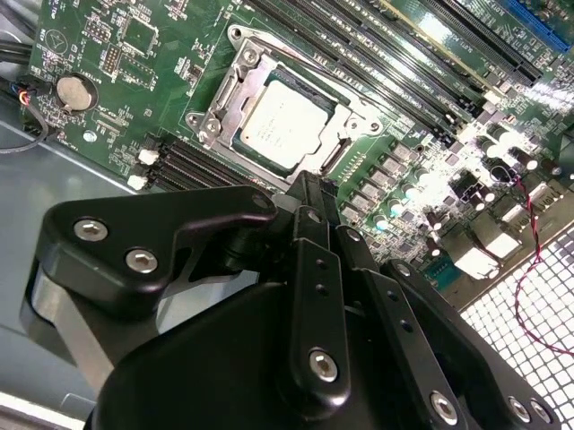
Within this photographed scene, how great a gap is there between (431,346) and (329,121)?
13.9 cm

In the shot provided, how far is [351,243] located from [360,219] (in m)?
0.129

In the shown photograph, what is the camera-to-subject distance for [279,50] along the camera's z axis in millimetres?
190

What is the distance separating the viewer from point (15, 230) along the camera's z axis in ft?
0.826

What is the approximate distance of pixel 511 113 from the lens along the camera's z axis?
20.3cm

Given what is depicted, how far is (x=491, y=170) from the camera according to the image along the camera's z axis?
0.202 m

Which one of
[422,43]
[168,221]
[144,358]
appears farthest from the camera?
[422,43]

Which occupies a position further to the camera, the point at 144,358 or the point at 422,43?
the point at 422,43

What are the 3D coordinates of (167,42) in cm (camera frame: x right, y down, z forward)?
(-6.6, -9.4, 19.4)

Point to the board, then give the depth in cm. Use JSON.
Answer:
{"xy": [422, 171], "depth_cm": 21.9}

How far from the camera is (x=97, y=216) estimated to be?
0.075m

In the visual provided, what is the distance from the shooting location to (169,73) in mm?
203

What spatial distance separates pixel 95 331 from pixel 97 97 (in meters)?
0.190

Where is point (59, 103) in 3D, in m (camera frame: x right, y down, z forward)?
(-0.139, -0.067, 0.215)

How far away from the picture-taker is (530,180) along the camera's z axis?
0.703 feet

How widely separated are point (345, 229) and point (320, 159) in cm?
9.7

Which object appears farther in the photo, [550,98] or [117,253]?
[550,98]

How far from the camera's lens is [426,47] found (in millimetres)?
186
